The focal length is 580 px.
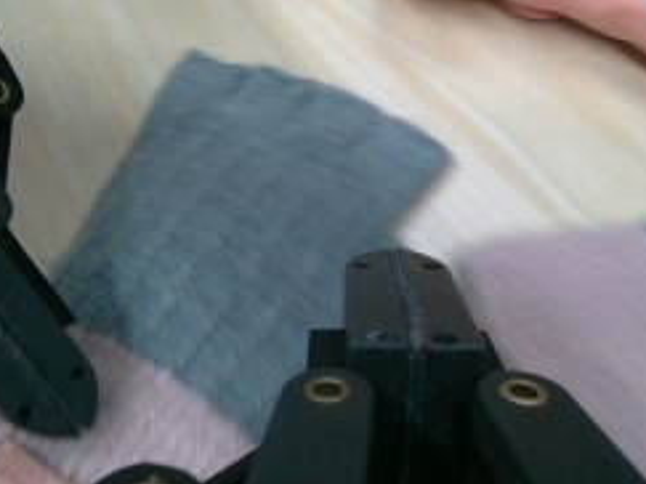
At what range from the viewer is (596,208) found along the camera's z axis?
0.17m

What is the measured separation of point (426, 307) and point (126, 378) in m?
0.09

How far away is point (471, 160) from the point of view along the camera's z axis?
175 millimetres

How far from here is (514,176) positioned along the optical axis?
0.563ft

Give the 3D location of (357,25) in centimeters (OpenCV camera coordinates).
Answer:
(1.3, -7.8, 20.8)

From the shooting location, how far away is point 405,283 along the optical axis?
0.09 meters

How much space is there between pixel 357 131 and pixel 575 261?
76 millimetres

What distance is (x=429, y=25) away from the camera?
20.6 cm

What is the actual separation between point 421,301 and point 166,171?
0.380ft

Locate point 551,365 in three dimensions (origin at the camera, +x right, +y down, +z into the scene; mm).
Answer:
(54, 29, 133)

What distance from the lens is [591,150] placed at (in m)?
0.17

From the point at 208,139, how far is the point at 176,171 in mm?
15

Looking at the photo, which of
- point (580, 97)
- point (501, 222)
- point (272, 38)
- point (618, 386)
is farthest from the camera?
point (272, 38)

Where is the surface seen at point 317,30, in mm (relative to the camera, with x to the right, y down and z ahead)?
(-2, -75, 207)

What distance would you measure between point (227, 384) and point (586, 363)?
8.7 centimetres

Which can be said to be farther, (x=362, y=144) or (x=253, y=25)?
(x=253, y=25)

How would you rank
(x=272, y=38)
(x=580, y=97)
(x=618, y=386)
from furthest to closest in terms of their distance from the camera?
1. (x=272, y=38)
2. (x=580, y=97)
3. (x=618, y=386)

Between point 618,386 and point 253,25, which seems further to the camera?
point 253,25

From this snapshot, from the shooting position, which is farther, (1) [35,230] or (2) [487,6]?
(2) [487,6]

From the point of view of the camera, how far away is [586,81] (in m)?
0.19

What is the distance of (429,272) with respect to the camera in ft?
0.30

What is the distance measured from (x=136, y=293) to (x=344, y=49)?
110 millimetres

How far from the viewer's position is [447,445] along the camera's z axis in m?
0.07
